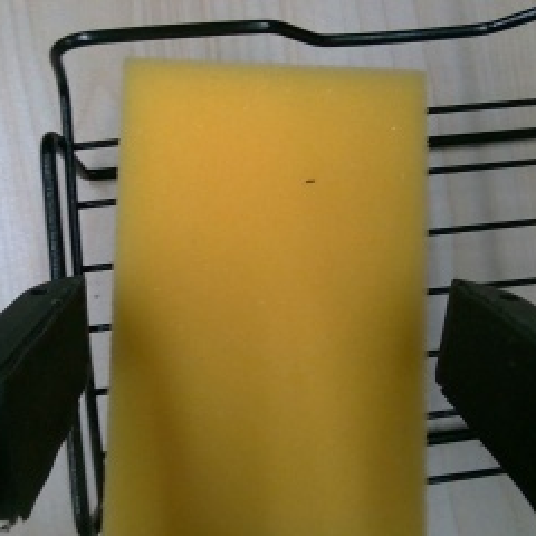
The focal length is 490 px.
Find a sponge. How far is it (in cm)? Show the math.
Position in the image: (269, 224)
Opposite edges: (115, 297), (425, 297)
Apparent size = 425 − 115 = 310 px
True size ≈ 6.9 cm
Depth = focal length × true size / apparent size = 490 × 6.9 / 310 = 10.9 cm
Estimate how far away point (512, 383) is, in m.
0.072
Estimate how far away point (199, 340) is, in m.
0.104
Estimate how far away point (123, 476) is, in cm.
10.2
